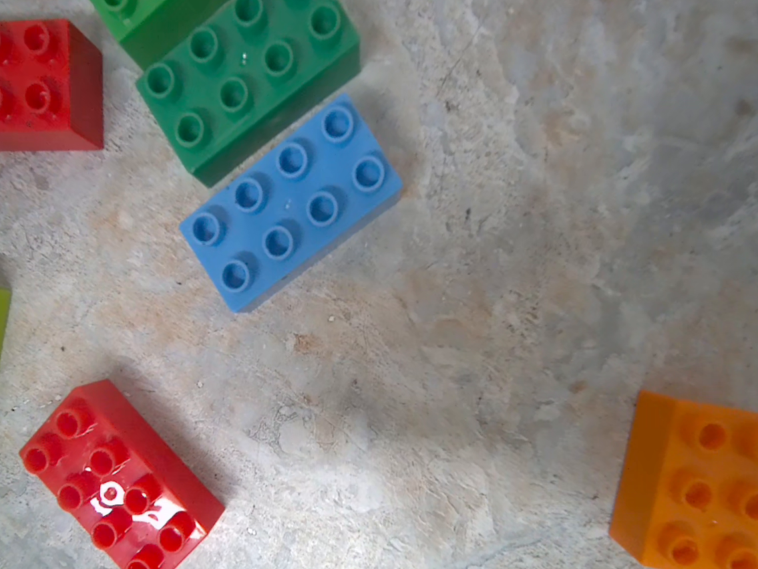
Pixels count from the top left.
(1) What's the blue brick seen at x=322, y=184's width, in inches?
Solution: 1.4 inches
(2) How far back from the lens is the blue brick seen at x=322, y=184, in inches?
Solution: 5.5 inches
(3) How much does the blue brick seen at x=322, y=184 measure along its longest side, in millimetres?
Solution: 65 millimetres
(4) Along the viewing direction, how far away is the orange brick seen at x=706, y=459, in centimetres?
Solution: 13.1 centimetres
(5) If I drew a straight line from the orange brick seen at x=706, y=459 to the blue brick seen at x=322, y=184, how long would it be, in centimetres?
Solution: 13.7 centimetres
